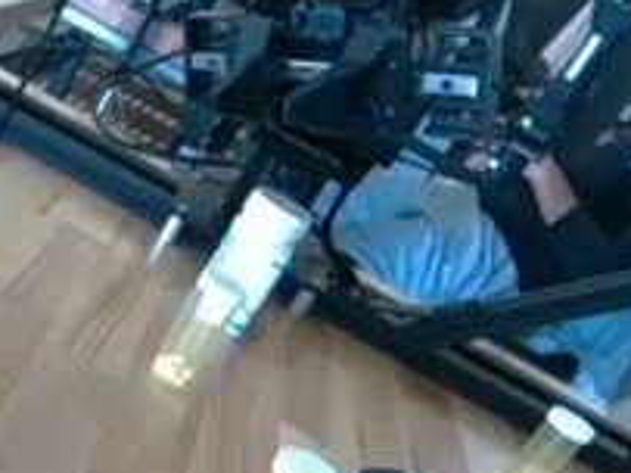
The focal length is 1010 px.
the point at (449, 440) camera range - 676 millimeters
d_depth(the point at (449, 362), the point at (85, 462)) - 358 millimeters
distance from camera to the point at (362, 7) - 605 millimeters
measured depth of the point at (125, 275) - 616 millimeters
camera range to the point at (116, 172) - 730 millimeters
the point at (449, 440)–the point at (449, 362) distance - 100 millimeters
